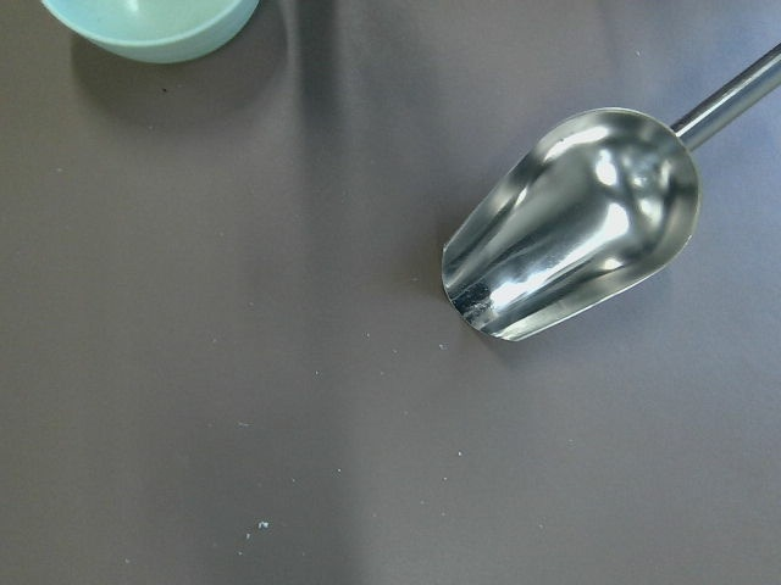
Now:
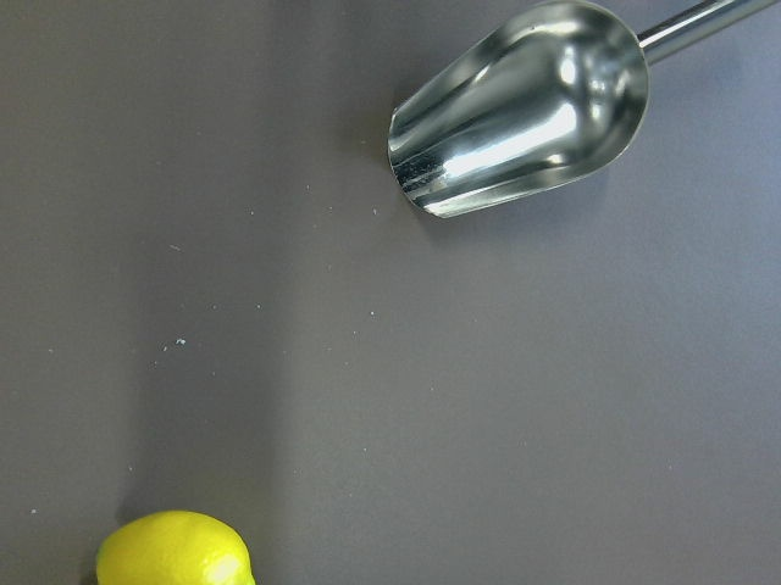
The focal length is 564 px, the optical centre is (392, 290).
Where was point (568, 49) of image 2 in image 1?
[602, 153]
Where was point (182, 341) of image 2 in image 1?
[265, 524]
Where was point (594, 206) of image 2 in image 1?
[664, 297]
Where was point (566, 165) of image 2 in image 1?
[627, 266]
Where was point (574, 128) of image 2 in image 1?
[627, 226]
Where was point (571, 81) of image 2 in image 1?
[613, 182]
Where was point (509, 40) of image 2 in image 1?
[542, 158]
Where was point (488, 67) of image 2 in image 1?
[527, 188]
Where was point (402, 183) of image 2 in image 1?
[463, 313]
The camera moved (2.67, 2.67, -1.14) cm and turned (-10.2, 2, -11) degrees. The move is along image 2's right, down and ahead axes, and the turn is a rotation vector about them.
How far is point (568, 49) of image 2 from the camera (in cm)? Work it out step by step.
In image 1: (602, 153)
Lens distortion: small
Without the rotation = (602, 153) rotated by (10.2, -2, 11) degrees = (624, 88)
Parallax in x = 624 − 568 = 56 px
Pixels from centre = 624 − 392 = 232 px
Depth = (focal length × move right − pixels from centre × move ahead) / parallax = (564 × 2.67 − 232 × (-1.14)) / 56 = (1505.88 − (-264.48)) / 56 = 1770.36 / 56 = 31.6 cm
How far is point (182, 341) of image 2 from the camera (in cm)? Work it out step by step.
In image 1: (265, 524)
Lens distortion: small
Without the rotation = (265, 524) rotated by (10.2, -2, 11) degrees = (220, 387)
Parallax in y = 387 − 341 = 46 px
Pixels from centre = 387 − 290 = 97 px
Depth = (focal length × move down − pixels from centre × move ahead) / parallax = (564 × 2.67 − 97 × (-1.14)) / 46 = (1505.88 − (-110.58)) / 46 = 1616.46 / 46 = 35.1 cm
